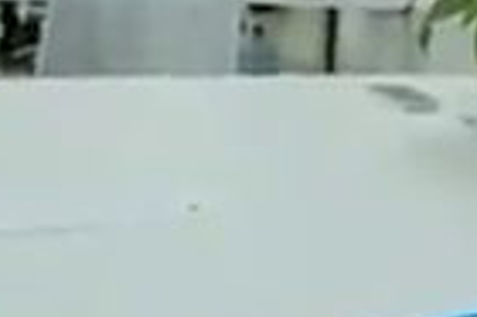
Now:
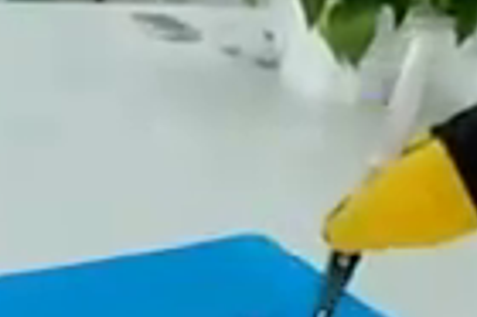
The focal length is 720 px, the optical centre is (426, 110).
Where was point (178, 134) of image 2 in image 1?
[424, 206]
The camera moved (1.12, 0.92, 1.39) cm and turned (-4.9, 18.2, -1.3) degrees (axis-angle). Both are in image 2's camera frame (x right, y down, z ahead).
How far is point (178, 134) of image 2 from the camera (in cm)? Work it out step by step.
In image 1: (424, 206)
Lens distortion: too large to triangulate
Depth by eye ≈ 63.2 cm
